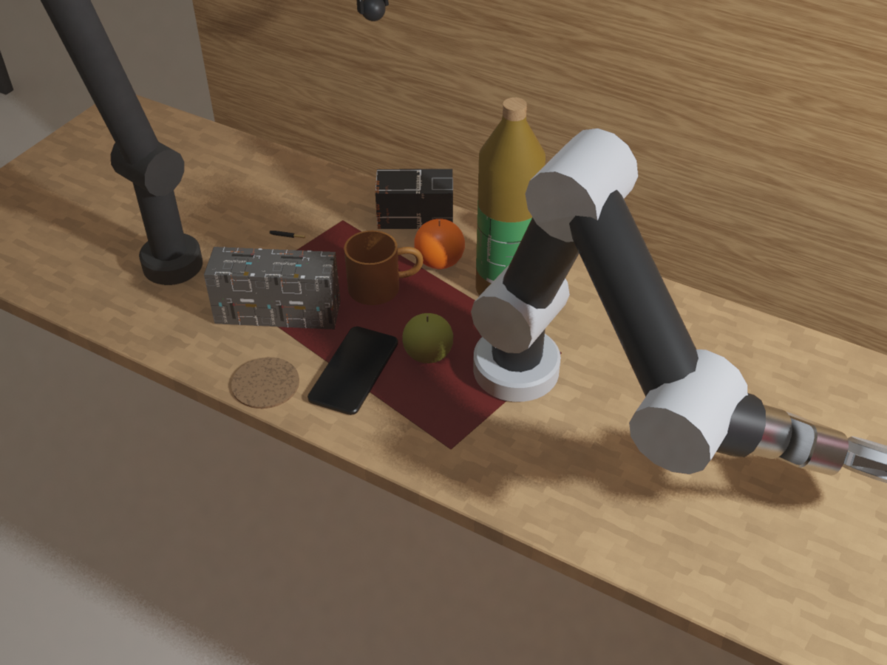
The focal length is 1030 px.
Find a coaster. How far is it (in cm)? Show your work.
Pixel: (265, 383)
Edges: (231, 382), (298, 382)
Size in the image = 298 - 231 = 67 px
Actual size ~ 9.0 cm
Distance = focal length * actual size / size in the image = 1030 * 9.0 / 67 = 138.4 cm
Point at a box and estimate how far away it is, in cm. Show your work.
Pixel: (413, 197)
Edges: (375, 199), (452, 199)
Size in the image = 452 - 375 = 77 px
Actual size ~ 11.7 cm
Distance = focal length * actual size / size in the image = 1030 * 11.7 / 77 = 156.5 cm
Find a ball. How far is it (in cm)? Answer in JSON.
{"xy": [373, 9], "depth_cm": 162.8}
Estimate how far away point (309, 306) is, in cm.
143.0
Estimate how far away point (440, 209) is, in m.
1.592
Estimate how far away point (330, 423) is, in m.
1.339
